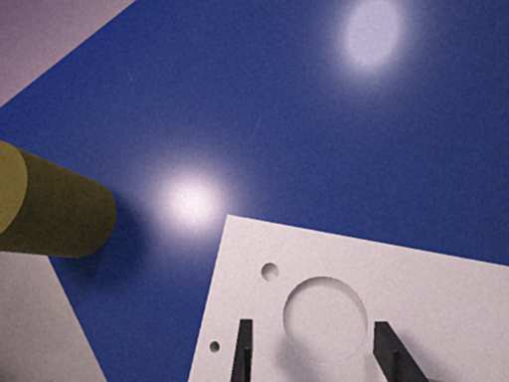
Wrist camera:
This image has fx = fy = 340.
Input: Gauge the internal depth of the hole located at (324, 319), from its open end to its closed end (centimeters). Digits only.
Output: 0.6
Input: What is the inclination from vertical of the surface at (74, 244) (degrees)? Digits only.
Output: 0
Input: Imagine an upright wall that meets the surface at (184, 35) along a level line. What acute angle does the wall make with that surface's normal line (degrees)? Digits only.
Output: 0
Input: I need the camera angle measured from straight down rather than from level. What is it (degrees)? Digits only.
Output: 19
